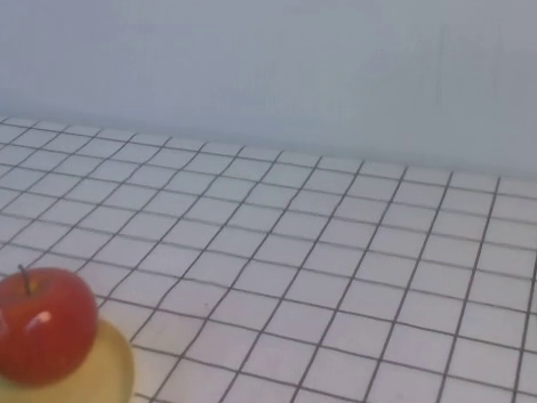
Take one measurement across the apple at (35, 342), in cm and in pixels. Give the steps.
Actual size ≈ 8.3 cm
Edges: (33, 385), (41, 268)
Apparent size = √((41 - 33)² + (385 - 268)²) = 117 px
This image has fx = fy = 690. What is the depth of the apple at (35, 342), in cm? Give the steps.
Distance = focal length · actual size / apparent size = 690 · 8.3 / 117 = 48.9 cm
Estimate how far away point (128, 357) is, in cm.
53.3
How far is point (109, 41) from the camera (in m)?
0.820
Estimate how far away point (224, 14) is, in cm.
75.3
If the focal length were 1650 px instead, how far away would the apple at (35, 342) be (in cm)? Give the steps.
Distance = focal length · actual size / apparent size = 1650 · 8.3 / 117 = 117.1 cm
